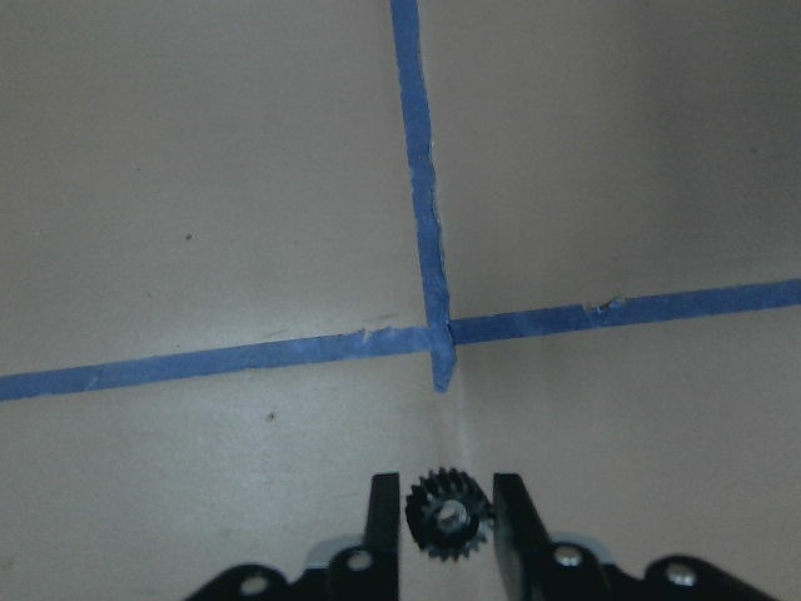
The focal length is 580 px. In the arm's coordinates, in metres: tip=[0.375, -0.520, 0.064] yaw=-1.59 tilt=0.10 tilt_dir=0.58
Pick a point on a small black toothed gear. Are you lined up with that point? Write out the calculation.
Small black toothed gear: at (448, 510)
Where the gripper would land: (447, 514)
Gap right in the picture ~ 0.000 m
Gap up in the picture ~ 0.004 m
Picture right, in the arm's axes = (cos(yaw), sin(yaw)) = (cos(-1.59), sin(-1.59)) = (-0.019, -1.000)
Picture up, in the arm's axes = (-sin(yaw), cos(yaw)) = (1.000, -0.019)
Move = gap right * picture right + gap up * picture up = 0.000 * (-0.019, -1.000) + 0.004 * (1.000, -0.019) = (0.004, 0.000) m
New position = tip + move = (0.375, -0.520) + (0.004, 0.000) = (0.379, -0.520) m
Length of the move = sqrt(0.004**2 + 0.000**2) = 0.004 m
Lined up (within 0.02 m)? 0.004 < 0.02, so yes
